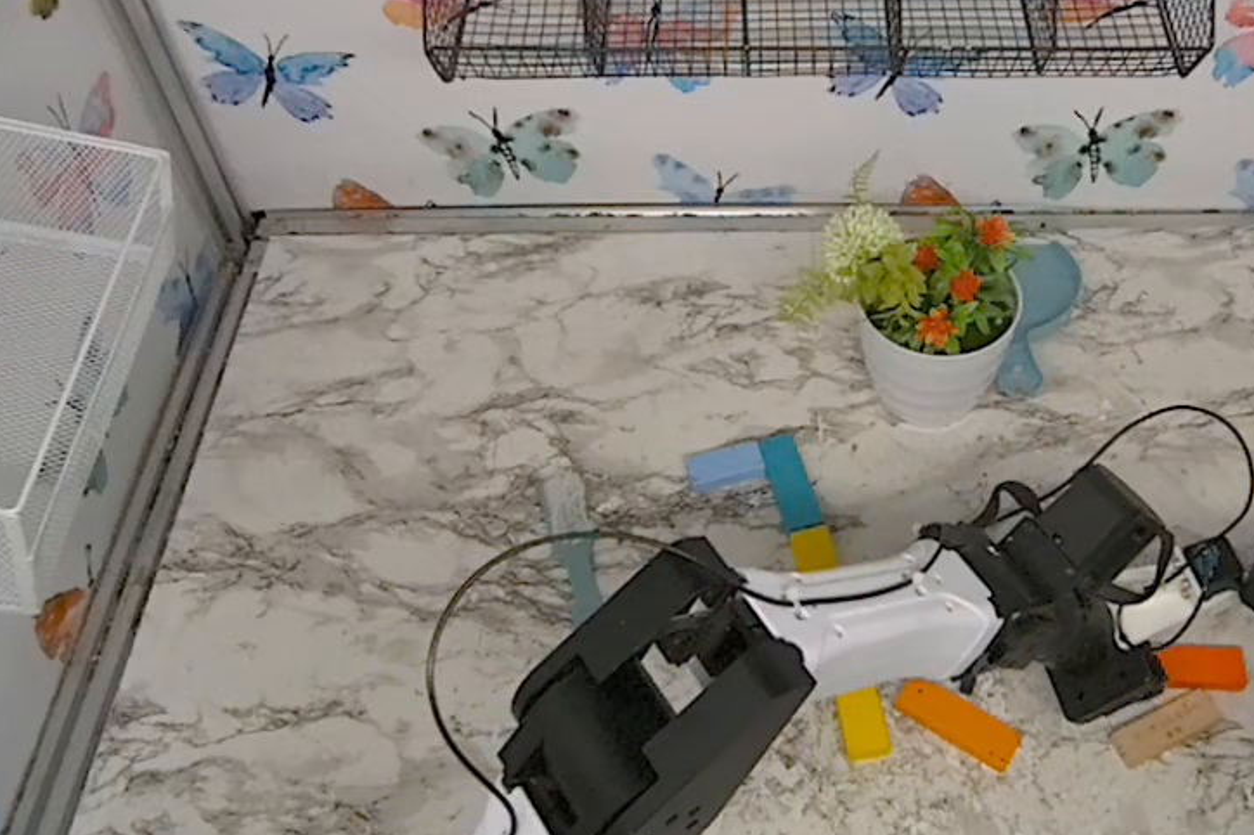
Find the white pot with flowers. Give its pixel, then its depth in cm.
(934, 302), 98.9 cm
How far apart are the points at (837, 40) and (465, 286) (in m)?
0.403
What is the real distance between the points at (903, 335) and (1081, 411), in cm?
19.7
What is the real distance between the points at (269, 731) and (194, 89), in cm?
57.0
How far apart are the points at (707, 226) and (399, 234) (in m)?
0.295
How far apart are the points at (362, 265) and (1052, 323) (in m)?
0.633
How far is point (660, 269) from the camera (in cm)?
120.6
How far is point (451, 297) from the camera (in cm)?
118.7
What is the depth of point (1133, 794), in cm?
89.4
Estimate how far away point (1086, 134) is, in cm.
121.4
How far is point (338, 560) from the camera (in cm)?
100.7
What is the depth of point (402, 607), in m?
0.986
